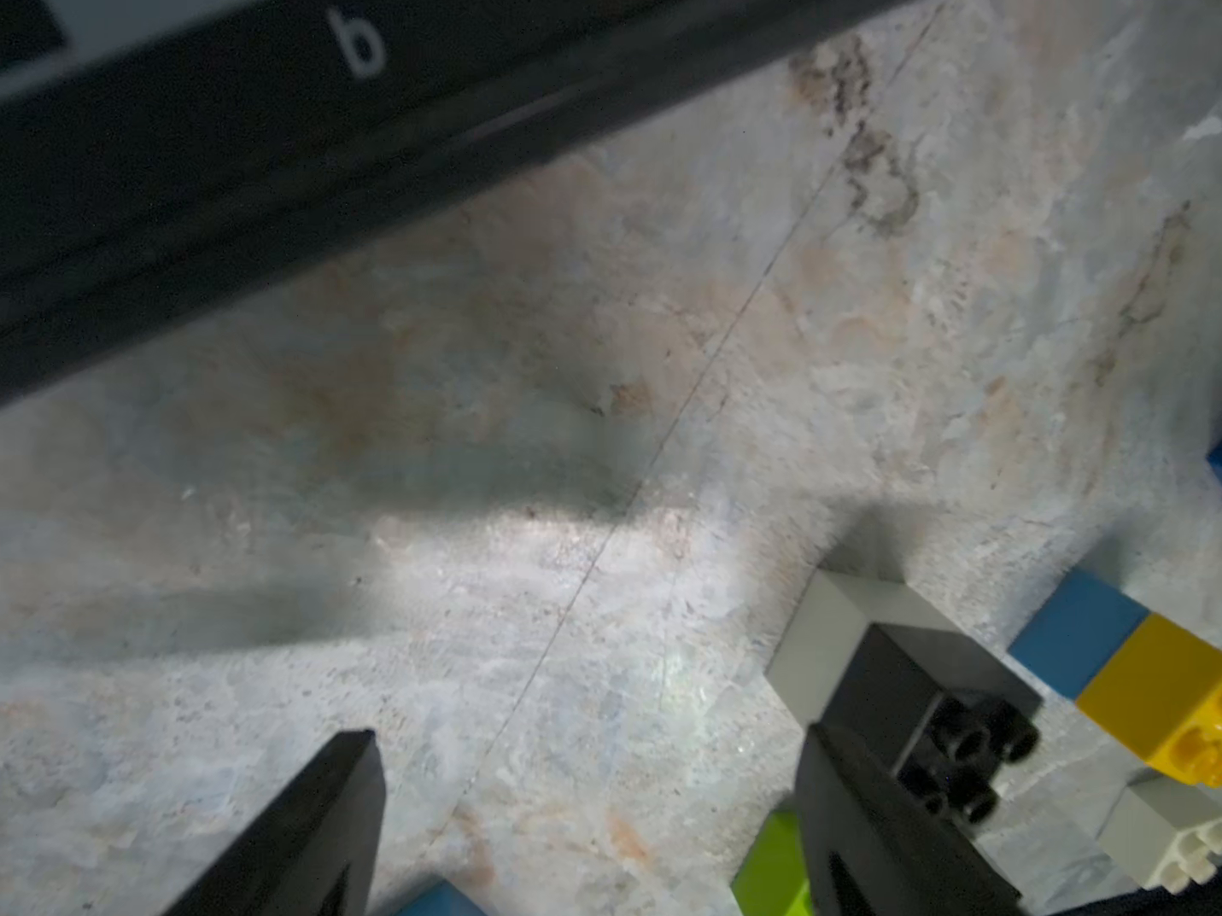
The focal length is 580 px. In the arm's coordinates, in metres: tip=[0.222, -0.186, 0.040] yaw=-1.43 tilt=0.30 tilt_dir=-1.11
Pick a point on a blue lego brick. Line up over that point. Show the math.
Blue lego brick: pixel (1089, 618)
Going straight down, the gripper lands at: (544, 624)
Offset right in the picture ≈ 0.154 m
Offset up in the picture ≈ -0.025 m
Picture right, in the arm's axes = (cos(yaw), sin(yaw)) = (cos(-1.43), sin(-1.43)) = (0.140, -0.990)
Picture up, in the arm's axes = (-sin(yaw), cos(yaw)) = (0.990, 0.140)
Move = offset right · picture right + offset up · picture up = 0.154 · (0.140, -0.990) + (-0.025) · (0.990, 0.140) = (-0.003, -0.156) m
New position = tip + move = (0.222, -0.186) + (-0.003, -0.156) = (0.219, -0.342) m
Distance to move = √((-0.003)² + (-0.156)²) = 0.156 m
Lined up before moving (within 0.02 m)? 0.156 ≥ 0.02, so no
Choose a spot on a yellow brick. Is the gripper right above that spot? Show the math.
Yellow brick: pixel (1174, 696)
Going straight down, the gripper lands at: (544, 624)
Offset right in the picture ≈ 0.152 m
Offset up in the picture ≈ -0.029 m
Picture right, in the arm's axes = (cos(yaw), sin(yaw)) = (cos(-1.43), sin(-1.43)) = (0.140, -0.990)
Picture up, in the arm's axes = (-sin(yaw), cos(yaw)) = (0.990, 0.140)
Move = offset right · picture right + offset up · picture up = 0.152 · (0.140, -0.990) + (-0.029) · (0.990, 0.140) = (-0.007, -0.155) m
New position = tip + move = (0.222, -0.186) + (-0.007, -0.155) = (0.215, -0.341) m
Distance to move = √((-0.007)² + (-0.155)²) = 0.155 m
Lined up (within 0.02 m)? 0.155 ≥ 0.02, so no
